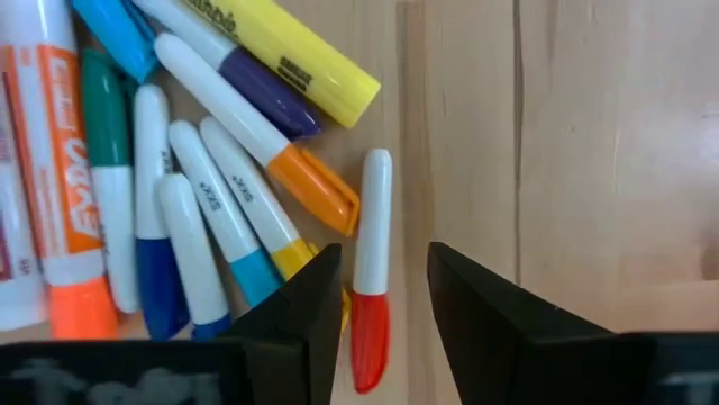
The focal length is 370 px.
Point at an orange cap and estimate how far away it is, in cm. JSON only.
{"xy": [316, 186], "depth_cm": 12.6}
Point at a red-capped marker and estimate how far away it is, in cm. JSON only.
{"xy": [371, 307], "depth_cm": 13.1}
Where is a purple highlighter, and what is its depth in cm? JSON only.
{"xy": [273, 97], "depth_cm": 12.2}
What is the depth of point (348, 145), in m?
0.134
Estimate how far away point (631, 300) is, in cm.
14.7
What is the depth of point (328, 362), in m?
0.080
